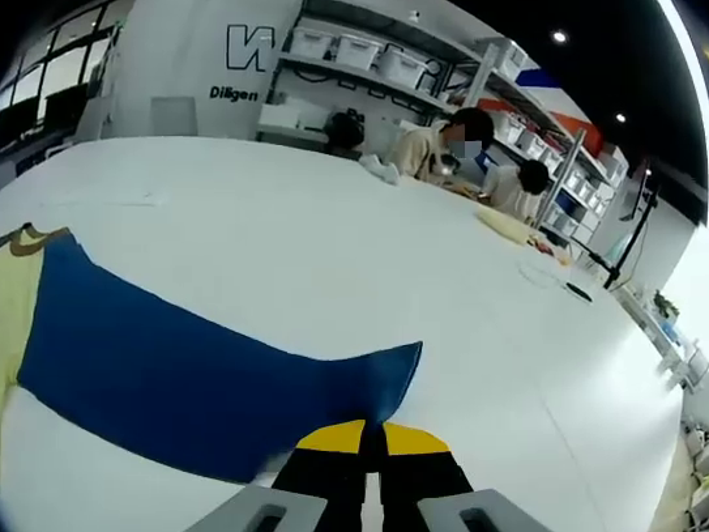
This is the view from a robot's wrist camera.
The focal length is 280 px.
Out of the spot at pixel (290, 69) and the spot at pixel (500, 106), closest to the camera is the spot at pixel (290, 69).
Comparing the spot at pixel (519, 113) and the spot at pixel (156, 229), the smaller distance from the camera belongs to the spot at pixel (156, 229).
From the camera's viewpoint, the farther of the spot at pixel (479, 145) and the spot at pixel (461, 84) is the spot at pixel (461, 84).
In this image, the depth of the spot at pixel (341, 119) is roughly one hundred ninety centimetres.
Straight-line distance, the spot at pixel (341, 119) to the spot at pixel (290, 69): seventy-eight centimetres.
